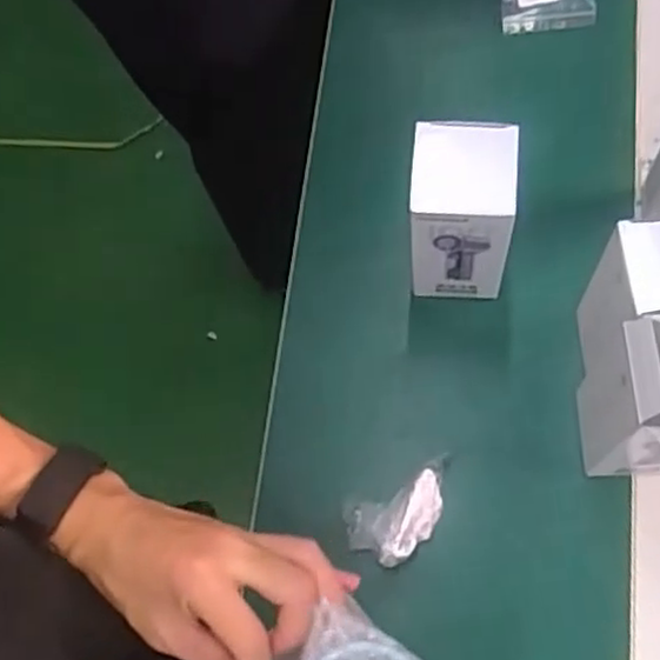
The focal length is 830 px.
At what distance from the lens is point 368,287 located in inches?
43.18

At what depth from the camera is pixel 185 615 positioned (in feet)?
1.358

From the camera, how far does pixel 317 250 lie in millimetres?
1107

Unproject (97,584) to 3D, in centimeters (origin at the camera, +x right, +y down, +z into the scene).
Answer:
(-11.8, 13.1, 43.3)

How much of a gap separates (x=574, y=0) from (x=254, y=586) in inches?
25.54

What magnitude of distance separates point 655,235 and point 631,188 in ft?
0.707

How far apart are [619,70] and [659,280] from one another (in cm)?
45.8

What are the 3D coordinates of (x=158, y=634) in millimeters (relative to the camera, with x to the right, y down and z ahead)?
(-86, 156, 428)

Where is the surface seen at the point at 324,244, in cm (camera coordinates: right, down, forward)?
(-0.5, -11.3, 110.4)

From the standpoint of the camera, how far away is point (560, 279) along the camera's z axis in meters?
0.721

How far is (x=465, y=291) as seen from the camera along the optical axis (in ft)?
2.268

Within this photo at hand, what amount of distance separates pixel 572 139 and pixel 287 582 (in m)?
0.747

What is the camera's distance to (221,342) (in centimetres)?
148.1

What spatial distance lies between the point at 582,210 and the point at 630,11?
0.289 meters

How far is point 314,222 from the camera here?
110.4 cm

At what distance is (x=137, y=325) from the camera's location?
149.8cm

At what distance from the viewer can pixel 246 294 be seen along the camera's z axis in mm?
1503

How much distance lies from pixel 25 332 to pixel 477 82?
0.902 m
